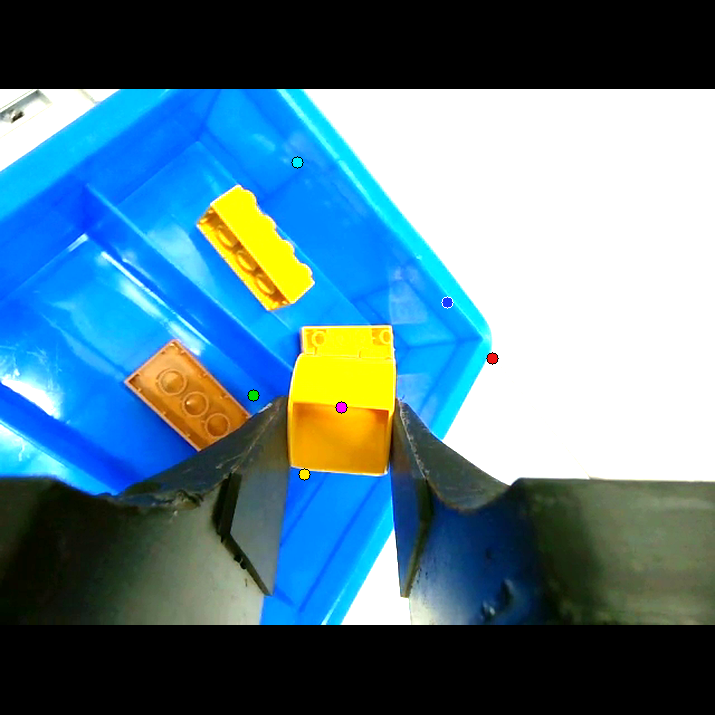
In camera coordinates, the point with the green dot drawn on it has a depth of 9.8 inches.
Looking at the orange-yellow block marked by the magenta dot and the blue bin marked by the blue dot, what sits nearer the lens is the orange-yellow block.
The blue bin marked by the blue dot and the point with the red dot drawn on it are 5.9 inches apart.
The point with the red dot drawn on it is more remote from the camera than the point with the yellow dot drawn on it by 4.2 inches.
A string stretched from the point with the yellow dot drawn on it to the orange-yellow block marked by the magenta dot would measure 5.6 inches.
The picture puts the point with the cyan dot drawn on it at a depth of 8.4 inches.
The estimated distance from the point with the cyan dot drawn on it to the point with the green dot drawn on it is 5.0 inches.
